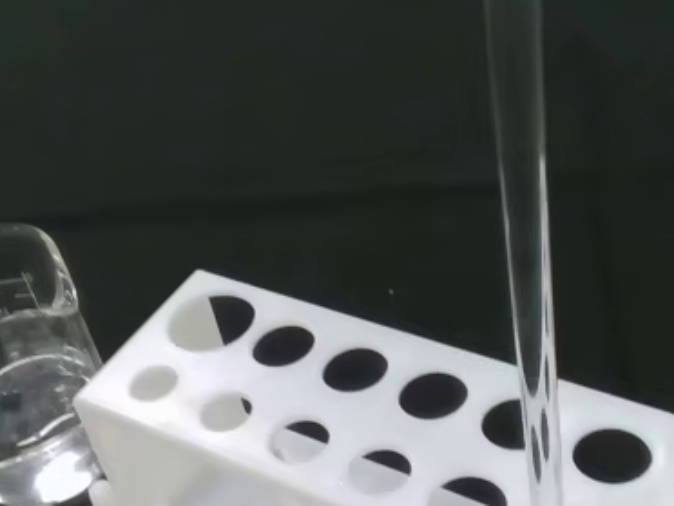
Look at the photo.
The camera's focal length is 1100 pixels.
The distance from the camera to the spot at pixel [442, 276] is 20.6 inches.
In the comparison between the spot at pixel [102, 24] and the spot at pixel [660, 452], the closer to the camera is the spot at pixel [660, 452].
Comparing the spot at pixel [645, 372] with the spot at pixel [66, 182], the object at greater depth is the spot at pixel [66, 182].
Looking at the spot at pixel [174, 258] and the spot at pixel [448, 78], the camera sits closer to the spot at pixel [174, 258].
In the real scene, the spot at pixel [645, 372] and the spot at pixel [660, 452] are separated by 5.9 inches, point to point.
